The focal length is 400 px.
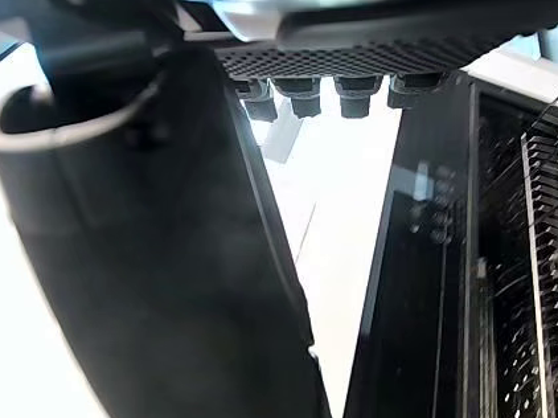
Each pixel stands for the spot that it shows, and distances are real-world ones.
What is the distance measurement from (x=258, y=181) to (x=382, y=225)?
1.155 feet

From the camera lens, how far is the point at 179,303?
0.182ft

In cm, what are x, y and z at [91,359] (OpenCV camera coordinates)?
(-2.5, 2.0, 5.7)

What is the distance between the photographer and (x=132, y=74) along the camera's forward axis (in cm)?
4.9

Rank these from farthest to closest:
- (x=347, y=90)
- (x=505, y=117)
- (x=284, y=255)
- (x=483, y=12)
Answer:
1. (x=505, y=117)
2. (x=347, y=90)
3. (x=284, y=255)
4. (x=483, y=12)

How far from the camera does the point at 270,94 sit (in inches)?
5.50

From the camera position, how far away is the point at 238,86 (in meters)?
0.117

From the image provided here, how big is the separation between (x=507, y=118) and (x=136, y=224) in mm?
656

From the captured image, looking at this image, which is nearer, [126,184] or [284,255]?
[126,184]

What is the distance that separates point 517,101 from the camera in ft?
1.942

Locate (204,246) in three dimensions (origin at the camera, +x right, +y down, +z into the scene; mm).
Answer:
(-10, 5, 55)

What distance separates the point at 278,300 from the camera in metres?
0.066

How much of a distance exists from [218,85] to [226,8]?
0.010 meters

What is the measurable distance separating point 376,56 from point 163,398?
6.8 centimetres

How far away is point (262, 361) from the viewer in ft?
0.215

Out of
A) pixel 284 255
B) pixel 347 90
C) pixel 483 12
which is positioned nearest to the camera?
pixel 483 12

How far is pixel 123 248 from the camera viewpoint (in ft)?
0.166

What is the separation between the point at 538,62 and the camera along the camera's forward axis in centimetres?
65.4

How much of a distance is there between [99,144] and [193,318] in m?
0.026

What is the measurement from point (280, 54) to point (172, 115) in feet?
0.109

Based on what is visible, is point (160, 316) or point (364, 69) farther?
point (364, 69)

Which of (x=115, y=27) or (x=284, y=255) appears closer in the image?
(x=115, y=27)

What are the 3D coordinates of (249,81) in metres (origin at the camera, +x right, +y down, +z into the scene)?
(-0.008, -0.035, 0.109)
